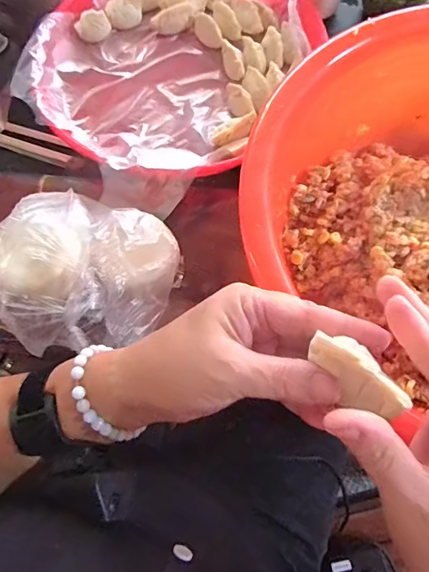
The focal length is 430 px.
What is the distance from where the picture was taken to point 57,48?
562 mm

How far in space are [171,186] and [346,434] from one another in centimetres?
34.6

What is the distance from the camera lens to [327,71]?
0.380 m

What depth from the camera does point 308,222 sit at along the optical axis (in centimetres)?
43.9

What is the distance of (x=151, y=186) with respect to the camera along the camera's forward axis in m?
0.470

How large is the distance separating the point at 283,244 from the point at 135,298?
0.153 meters

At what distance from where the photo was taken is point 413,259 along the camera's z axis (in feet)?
1.235

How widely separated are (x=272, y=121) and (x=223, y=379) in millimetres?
238

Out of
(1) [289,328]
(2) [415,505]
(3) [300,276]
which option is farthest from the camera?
(3) [300,276]

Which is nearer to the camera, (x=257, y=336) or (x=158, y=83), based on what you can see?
(x=257, y=336)

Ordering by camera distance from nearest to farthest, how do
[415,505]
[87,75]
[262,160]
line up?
[415,505]
[262,160]
[87,75]

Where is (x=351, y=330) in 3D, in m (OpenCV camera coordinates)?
(0.073, 0.023, 0.229)

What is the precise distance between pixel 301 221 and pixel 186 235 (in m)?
0.125

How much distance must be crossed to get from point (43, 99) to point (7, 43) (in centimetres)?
18.5

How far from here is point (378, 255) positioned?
38.6 centimetres

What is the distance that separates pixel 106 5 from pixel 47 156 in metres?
0.223

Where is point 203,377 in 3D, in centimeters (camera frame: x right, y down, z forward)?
(-0.6, 4.7, 22.2)

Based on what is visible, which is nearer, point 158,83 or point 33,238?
point 33,238

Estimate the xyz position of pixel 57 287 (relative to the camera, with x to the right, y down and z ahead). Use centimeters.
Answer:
(-14.5, 0.1, 39.4)

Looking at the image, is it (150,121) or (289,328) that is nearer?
(289,328)

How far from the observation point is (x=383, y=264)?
0.380m

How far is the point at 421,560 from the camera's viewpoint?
0.647ft

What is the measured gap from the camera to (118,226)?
1.273ft
